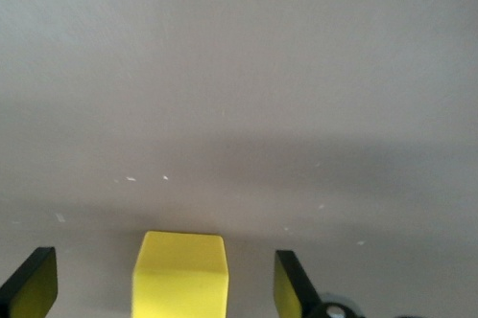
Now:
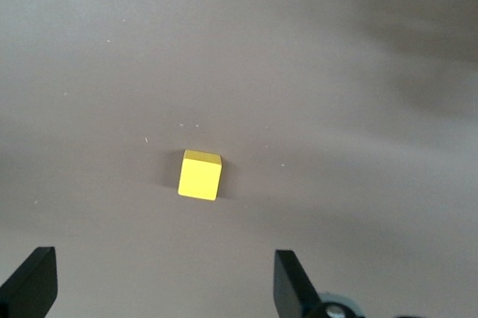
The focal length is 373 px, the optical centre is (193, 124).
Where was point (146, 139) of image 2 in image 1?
[60, 215]
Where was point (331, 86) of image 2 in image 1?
[454, 62]
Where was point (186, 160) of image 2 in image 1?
[142, 270]
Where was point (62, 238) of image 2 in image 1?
out of view
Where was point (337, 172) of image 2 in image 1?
out of view
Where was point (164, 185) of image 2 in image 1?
[109, 308]
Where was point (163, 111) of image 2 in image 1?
[89, 153]
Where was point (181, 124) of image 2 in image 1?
[132, 178]
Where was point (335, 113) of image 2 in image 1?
[466, 120]
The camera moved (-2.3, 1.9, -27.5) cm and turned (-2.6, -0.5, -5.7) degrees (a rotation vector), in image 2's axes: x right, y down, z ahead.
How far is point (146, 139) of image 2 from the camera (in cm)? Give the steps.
Same point in image 1: (60, 215)
Lens distortion: small
Without the rotation = (60, 215) rotated by (2.6, 0.5, 5.7) degrees = (57, 184)
Shift in x = 57 - 146 = -89 px
Pixels from centre = 57 - 193 = -136 px
Depth = (focal length * move right - pixels from centre * move ahead) / shift = (373 * (-2.3) - (-136) * (-27.5)) / (-89) = (-857.9 - 3740) / (-89) = -4597.9 / (-89) = 51.7 cm
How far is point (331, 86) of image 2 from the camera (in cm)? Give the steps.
Same point in image 1: (454, 62)
Lens distortion: small
Without the rotation = (454, 62) rotated by (2.6, 0.5, 5.7) degrees = (467, 71)
Shift in x = 467 - 331 = 136 px
Pixels from centre = 467 - 193 = 274 px
Depth = (focal length * move right - pixels from centre * move ahead) / shift = (373 * (-2.3) - 274 * (-27.5)) / 136 = (-857.9 - (-7535)) / 136 = 6677.1 / 136 = 49.1 cm
